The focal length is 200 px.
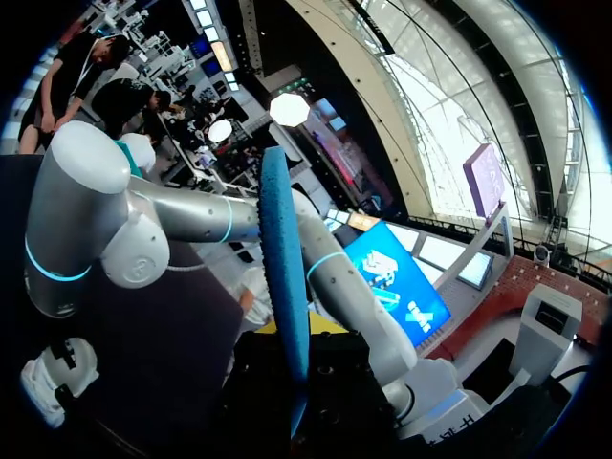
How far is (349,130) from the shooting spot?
5711 mm

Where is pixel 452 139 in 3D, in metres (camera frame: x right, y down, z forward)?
(3.278, -2.099, 3.209)

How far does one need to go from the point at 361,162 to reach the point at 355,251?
527.0 centimetres

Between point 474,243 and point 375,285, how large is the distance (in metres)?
1.289

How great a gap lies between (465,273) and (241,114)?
6937 millimetres

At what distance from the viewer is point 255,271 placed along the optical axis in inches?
57.63

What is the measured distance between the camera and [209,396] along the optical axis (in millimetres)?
409

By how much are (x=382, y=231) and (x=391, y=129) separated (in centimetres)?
451.4

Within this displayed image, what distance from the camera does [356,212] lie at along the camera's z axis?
6.406 meters

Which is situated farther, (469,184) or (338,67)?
(338,67)

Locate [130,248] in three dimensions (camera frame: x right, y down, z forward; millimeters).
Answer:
(-179, 14, 151)

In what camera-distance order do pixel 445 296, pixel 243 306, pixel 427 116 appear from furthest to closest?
pixel 427 116 > pixel 445 296 > pixel 243 306

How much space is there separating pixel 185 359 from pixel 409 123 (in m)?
5.683

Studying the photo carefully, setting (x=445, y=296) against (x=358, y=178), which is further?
(x=358, y=178)

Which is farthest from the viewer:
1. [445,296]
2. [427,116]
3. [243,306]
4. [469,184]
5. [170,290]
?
[427,116]

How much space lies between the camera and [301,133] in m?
5.965

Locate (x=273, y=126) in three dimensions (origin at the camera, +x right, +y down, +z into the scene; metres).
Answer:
(-1.012, -3.457, 5.813)

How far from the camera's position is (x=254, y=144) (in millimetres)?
5700

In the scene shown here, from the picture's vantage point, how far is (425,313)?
1.316 m

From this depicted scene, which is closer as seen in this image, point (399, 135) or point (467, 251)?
point (467, 251)

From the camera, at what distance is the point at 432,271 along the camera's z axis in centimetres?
274.5

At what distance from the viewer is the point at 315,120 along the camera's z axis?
5611mm

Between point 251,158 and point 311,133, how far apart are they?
2.025m
